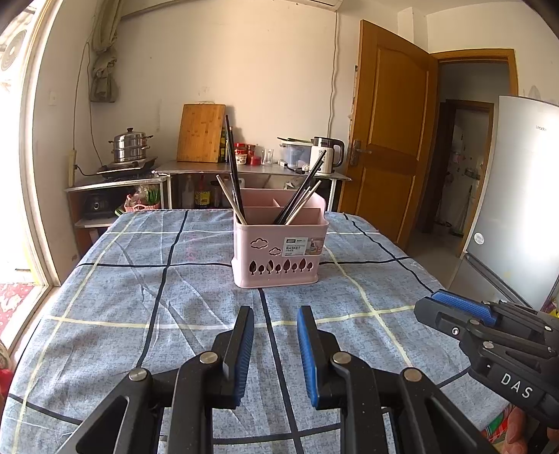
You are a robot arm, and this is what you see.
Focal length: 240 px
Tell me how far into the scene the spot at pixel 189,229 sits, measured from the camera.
0.55 meters

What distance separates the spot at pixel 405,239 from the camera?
1.91 meters

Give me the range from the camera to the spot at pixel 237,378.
0.07 meters

